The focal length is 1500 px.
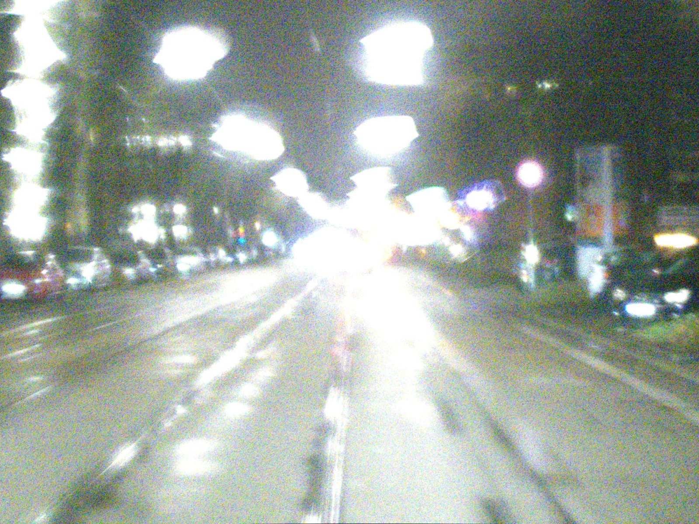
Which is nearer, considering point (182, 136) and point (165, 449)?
point (165, 449)

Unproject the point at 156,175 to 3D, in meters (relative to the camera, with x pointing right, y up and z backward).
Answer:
(-8.70, 3.87, -67.58)

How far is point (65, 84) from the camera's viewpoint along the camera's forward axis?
156 feet

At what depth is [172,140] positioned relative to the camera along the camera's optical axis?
58.2m

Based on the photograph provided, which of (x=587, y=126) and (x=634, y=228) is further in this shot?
(x=634, y=228)

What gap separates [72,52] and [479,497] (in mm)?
40518

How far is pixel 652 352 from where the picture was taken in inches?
800

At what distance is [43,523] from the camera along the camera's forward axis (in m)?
8.12

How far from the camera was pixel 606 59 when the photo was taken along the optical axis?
37.9 meters

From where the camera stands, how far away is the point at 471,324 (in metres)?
36.9

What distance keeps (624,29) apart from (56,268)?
17.2 m

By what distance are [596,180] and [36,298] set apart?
51.6ft

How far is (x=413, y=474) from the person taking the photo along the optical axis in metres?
9.88

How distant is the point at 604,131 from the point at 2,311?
49.5ft

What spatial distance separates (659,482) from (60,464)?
13.2 ft

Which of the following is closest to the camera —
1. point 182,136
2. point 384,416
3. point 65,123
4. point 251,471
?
point 251,471

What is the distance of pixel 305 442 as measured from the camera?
11.3 m

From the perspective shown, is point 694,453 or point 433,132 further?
point 433,132

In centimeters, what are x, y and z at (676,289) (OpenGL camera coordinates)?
(530, -44, -2424)

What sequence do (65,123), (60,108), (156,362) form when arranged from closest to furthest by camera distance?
(156,362) → (60,108) → (65,123)

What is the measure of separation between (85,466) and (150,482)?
1.04 m

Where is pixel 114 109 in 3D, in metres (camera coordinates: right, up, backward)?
(-7.38, 4.75, -47.14)

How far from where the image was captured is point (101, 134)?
1866 inches
